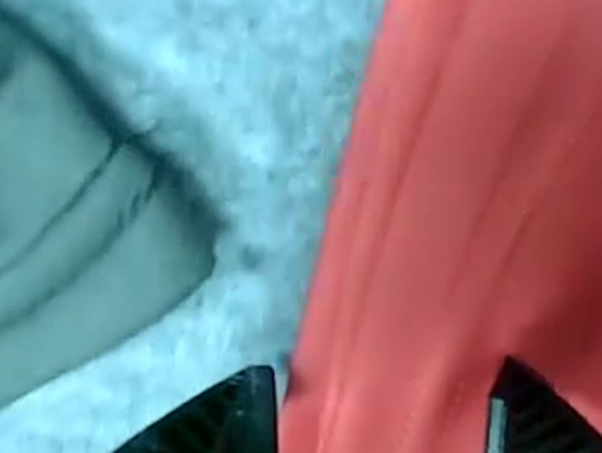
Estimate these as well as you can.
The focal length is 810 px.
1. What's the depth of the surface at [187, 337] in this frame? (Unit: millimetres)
It's 122 millimetres away.
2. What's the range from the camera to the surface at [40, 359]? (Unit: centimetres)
About 11.7 centimetres.
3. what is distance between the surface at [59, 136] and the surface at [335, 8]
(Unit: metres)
Just about 0.036 metres.
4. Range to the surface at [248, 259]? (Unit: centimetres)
11.4 centimetres from the camera.
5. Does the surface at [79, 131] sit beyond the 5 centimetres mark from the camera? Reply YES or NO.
YES.
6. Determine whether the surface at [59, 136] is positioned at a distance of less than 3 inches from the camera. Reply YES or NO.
NO.
